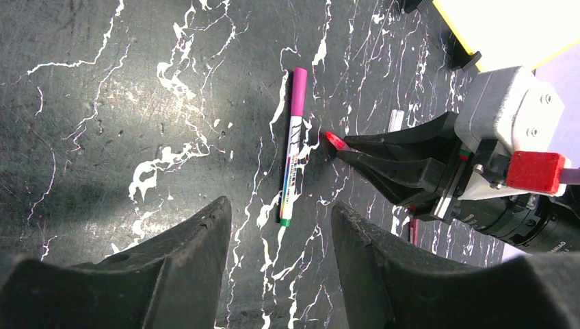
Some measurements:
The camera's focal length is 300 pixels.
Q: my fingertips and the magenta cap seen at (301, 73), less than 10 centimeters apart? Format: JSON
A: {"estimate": false}
